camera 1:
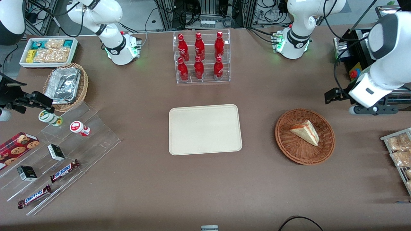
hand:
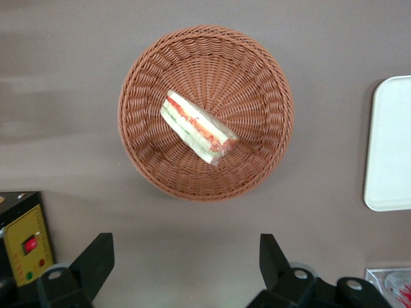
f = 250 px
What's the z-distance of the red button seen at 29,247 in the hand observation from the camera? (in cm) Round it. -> 46 centimetres
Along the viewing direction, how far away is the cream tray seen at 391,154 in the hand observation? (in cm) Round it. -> 49 centimetres
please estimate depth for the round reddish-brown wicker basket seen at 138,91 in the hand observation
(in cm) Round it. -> 42 centimetres
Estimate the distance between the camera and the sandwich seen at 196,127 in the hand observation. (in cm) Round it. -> 37 centimetres
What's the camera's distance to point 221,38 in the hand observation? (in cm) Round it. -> 38 centimetres
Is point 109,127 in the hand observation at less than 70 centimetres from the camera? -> yes
